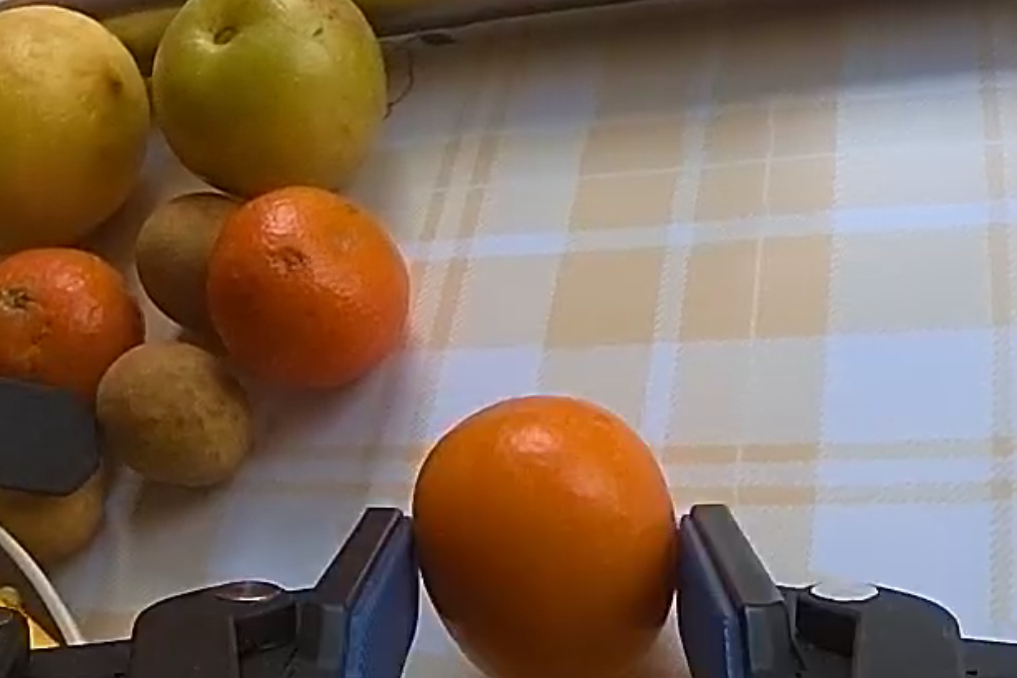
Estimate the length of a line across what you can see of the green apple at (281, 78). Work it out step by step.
Physical size ≈ 4.6 cm
Opposite edges: (152, 90), (384, 70)
Apparent size = √((384 - 152)² + (90 - 70)²) = 233 px
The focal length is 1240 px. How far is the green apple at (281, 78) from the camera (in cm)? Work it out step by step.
Distance = focal length × physical size / apparent size = 1240 × 4.6 / 233 = 24.5 cm
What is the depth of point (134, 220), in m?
0.272
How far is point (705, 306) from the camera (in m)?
0.206
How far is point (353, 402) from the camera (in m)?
0.220
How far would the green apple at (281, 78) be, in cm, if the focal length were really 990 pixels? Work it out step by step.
Distance = focal length × physical size / apparent size = 990 × 4.6 / 233 = 19.5 cm
